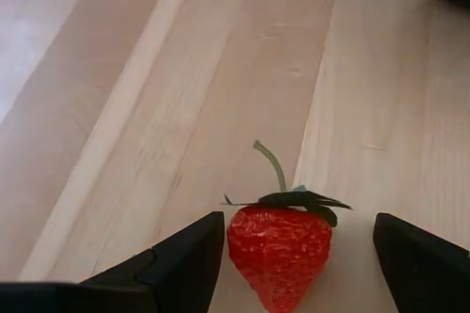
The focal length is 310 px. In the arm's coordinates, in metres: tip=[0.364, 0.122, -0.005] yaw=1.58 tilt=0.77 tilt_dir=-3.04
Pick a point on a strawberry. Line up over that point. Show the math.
Strawberry: pixel (281, 255)
Going straight down, the gripper lands at: (302, 226)
Offset right in the image ≈ -0.006 m
Offset up in the image ≈ -0.013 m
Image right, in the arm's axes = (cos(yaw), sin(yaw)) = (cos(1.58), sin(1.58)) = (-0.009, 1.000)
Image up, in the arm's axes = (-sin(yaw), cos(yaw)) = (-1.000, -0.009)
Move = offset right × image right + offset up × image up = -0.006 × (-0.009, 1.000) + (-0.013) × (-1.000, -0.009) = (0.013, -0.006) m
Target = tip + move = (0.364, 0.122) + (0.013, -0.006) = (0.377, 0.116) m
Distance to move = √(0.013² + (-0.006)²) = 0.014 m
Already lined up (within 0.02 m)? 0.014 < 0.02, so yes
